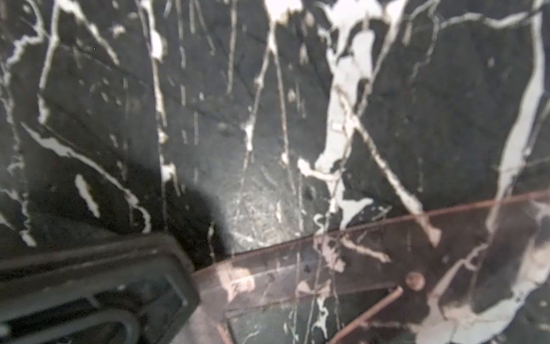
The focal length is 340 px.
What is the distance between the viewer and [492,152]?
0.186 ft

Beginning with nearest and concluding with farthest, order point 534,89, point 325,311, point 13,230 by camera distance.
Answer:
point 534,89
point 325,311
point 13,230

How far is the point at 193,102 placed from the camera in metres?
0.071

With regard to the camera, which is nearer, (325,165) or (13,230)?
(325,165)

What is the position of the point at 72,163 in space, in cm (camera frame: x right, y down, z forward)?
(-4.4, -0.1, 8.4)

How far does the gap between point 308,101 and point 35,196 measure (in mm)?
69

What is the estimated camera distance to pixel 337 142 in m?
0.065

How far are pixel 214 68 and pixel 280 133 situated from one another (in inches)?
0.65

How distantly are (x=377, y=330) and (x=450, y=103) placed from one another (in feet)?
0.156

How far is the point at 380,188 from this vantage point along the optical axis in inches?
2.55

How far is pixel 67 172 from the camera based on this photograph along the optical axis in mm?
85

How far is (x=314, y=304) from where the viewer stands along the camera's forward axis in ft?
0.246

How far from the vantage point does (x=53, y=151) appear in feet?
0.276

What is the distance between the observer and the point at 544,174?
0.055m

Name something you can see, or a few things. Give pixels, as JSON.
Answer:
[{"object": "clear set square", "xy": [384, 276]}]

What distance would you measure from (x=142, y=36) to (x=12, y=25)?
28mm

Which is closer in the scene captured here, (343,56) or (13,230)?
(343,56)

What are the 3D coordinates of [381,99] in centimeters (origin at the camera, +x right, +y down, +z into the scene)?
(1.9, -1.2, 6.0)
